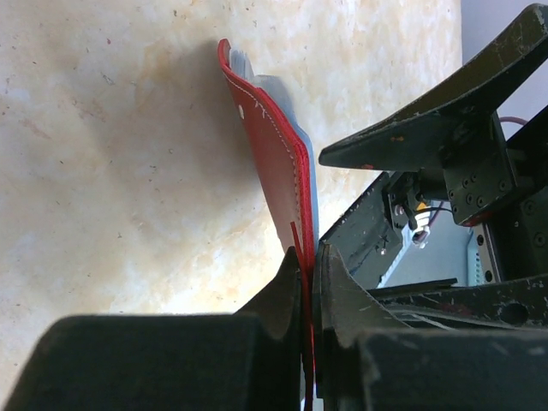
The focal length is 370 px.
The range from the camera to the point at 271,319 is 7.9 centimeters.
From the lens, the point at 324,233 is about 33.8 centimeters away.
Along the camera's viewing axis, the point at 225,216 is 24.7 centimeters out.
